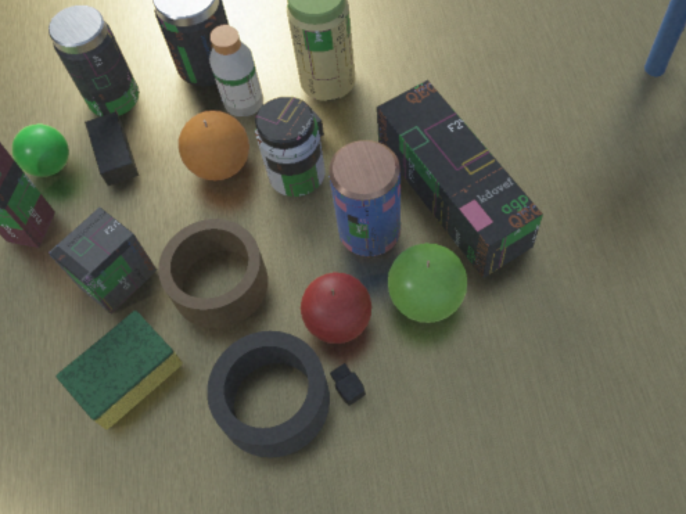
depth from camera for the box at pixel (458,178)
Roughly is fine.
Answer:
About 77 cm
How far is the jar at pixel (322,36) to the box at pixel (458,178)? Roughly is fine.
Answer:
About 21 cm
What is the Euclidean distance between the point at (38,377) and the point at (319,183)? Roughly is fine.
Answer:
About 34 cm
